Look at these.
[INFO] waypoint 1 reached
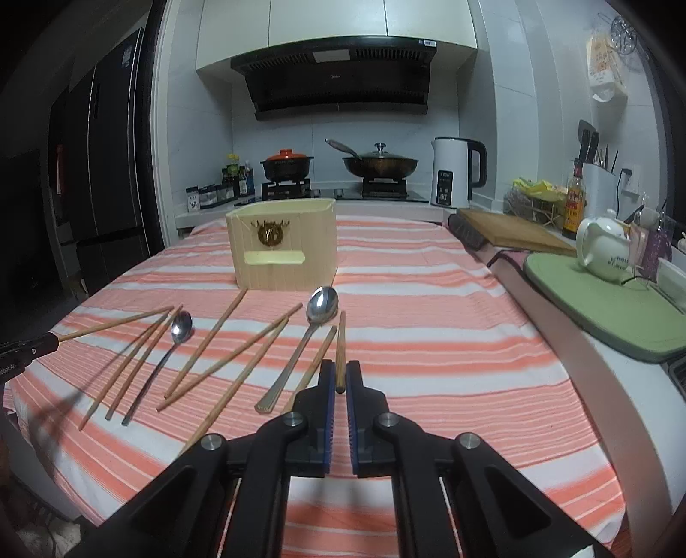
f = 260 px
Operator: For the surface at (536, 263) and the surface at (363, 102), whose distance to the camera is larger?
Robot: The surface at (363, 102), I'd say.
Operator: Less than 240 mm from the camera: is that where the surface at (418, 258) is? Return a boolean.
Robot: false
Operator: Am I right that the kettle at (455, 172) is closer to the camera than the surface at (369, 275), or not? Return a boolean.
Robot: false
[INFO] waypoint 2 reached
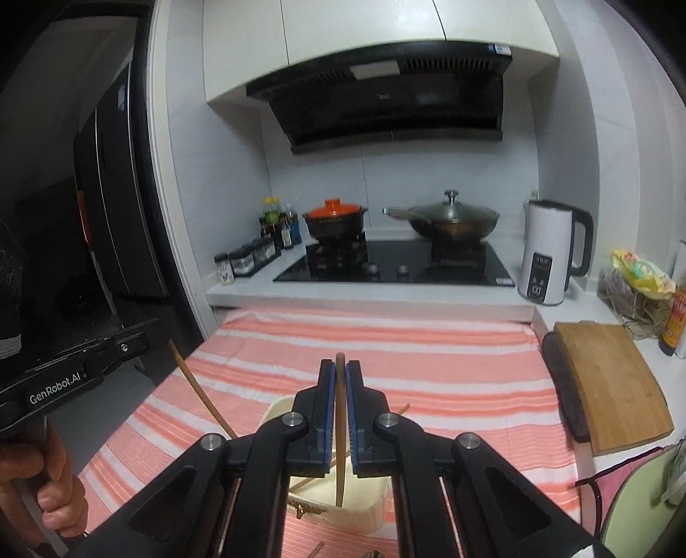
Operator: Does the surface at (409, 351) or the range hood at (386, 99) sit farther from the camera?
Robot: The range hood at (386, 99) is further.
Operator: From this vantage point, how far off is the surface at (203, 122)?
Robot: It's about 749 mm away.
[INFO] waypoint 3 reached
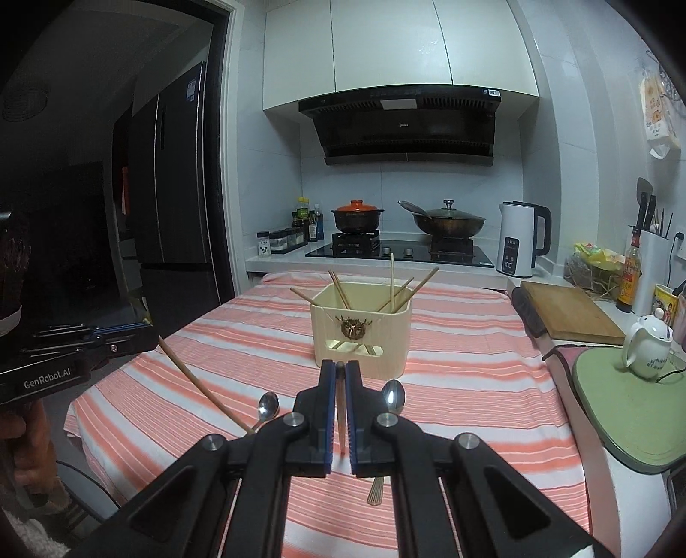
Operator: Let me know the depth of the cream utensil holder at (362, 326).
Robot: About 401 mm.
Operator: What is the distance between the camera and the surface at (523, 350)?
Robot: Looks like 438 mm.
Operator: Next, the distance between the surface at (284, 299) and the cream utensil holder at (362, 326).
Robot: I get 442 mm.
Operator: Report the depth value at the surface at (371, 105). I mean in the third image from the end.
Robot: Looks like 1104 mm.
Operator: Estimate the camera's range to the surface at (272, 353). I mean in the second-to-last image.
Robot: About 609 mm from the camera.
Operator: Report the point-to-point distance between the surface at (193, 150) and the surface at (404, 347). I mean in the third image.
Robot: I'd say 1200 mm.
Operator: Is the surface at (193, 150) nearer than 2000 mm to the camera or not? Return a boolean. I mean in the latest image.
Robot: true
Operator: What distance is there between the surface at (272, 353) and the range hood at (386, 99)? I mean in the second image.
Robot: approx 917 mm
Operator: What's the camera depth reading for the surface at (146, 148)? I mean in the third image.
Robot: The depth is 1062 mm.
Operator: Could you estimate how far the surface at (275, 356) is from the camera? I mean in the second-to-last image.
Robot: The camera is 594 mm from the surface at (275, 356).
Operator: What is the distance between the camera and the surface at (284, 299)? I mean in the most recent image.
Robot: Maybe 793 mm.
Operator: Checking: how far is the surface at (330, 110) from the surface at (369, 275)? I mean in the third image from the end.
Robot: It comes to 1181 mm.
